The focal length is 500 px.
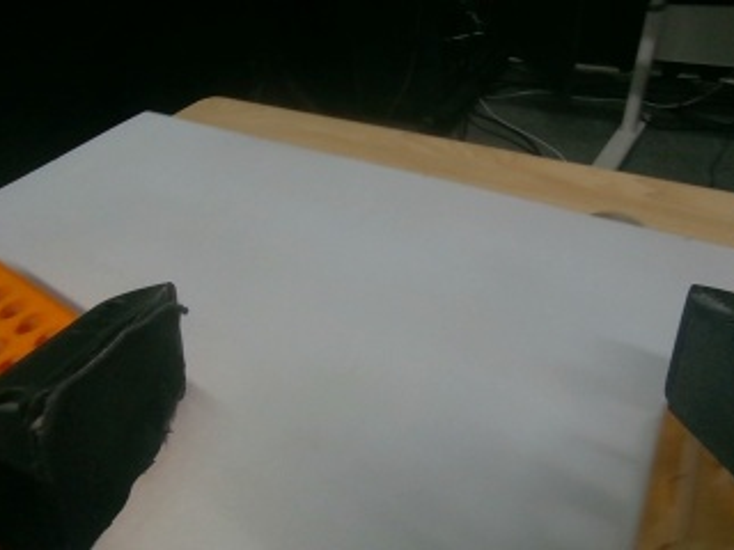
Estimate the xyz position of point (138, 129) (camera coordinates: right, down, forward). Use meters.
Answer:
(-0.267, -0.171, 0.585)

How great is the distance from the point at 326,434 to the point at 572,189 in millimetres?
297

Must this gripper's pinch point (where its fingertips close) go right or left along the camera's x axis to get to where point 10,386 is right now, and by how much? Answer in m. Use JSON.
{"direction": "left", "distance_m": 0.052}

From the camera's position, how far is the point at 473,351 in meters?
0.28

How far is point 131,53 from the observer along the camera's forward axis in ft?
3.67

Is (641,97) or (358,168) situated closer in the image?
(358,168)

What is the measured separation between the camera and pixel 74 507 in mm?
61

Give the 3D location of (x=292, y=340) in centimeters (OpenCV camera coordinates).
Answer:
(-4.6, 4.0, 31.0)

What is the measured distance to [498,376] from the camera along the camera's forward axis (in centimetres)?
26.9

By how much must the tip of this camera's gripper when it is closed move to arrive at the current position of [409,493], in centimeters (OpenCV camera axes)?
(0.9, 9.4, 11.7)

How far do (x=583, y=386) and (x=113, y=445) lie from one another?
0.794 feet

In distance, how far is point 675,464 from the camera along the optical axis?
0.21 metres

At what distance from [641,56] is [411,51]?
2.161 ft

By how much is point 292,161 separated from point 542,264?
0.26 meters

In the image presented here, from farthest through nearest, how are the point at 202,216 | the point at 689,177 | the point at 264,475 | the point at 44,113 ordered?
the point at 689,177 → the point at 44,113 → the point at 202,216 → the point at 264,475

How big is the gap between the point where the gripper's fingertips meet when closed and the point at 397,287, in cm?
21.9

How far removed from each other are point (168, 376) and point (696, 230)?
1.295 feet

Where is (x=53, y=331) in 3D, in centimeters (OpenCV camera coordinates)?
(-17.1, 3.1, 27.3)

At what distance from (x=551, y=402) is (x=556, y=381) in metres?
0.01

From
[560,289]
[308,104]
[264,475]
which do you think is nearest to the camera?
[264,475]

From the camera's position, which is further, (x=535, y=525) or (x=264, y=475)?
(x=264, y=475)

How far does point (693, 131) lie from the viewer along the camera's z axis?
156.2 cm

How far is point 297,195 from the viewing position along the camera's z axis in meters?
0.43

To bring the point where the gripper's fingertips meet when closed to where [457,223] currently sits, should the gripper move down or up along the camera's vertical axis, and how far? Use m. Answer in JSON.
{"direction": "up", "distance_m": 0.045}

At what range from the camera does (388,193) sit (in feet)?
1.36

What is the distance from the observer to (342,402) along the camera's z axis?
27.1 cm

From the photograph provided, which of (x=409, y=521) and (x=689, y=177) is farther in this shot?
(x=689, y=177)
